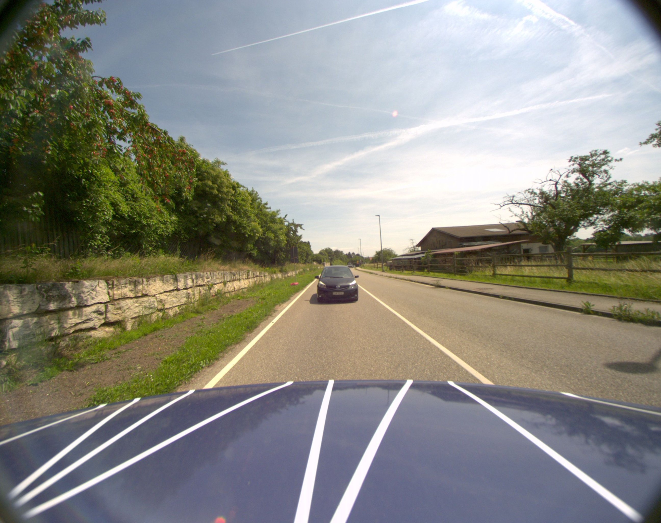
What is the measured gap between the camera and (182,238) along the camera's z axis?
11.4 metres

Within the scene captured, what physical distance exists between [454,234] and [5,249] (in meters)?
37.0

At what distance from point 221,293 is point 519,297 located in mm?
11887

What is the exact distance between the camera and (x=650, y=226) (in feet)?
36.4

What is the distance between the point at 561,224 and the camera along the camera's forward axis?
1676cm

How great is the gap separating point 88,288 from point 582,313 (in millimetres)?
11679

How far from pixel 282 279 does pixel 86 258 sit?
15.9 m

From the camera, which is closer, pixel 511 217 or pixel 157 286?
pixel 157 286

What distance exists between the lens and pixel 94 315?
489 cm

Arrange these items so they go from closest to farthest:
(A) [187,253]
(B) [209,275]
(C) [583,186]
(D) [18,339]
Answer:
(D) [18,339]
(B) [209,275]
(A) [187,253]
(C) [583,186]

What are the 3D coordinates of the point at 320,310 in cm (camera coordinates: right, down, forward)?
(-41, 167, 837)

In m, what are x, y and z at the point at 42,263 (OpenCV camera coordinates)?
(-5.78, 0.00, 4.64)

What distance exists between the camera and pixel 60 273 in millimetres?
4776

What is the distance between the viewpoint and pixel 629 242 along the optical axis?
24.4 metres

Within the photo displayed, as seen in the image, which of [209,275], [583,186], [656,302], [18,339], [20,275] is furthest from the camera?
[583,186]

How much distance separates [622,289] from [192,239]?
16.4 meters

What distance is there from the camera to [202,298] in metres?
8.79

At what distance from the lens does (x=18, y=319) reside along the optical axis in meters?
3.71

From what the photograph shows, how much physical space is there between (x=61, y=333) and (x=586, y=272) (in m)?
14.7

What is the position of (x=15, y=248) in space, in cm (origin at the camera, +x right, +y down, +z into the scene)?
(-719, -35, 527)

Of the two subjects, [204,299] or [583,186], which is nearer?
[204,299]

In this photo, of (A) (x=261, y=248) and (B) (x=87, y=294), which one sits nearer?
(B) (x=87, y=294)

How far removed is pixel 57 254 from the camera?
240 inches
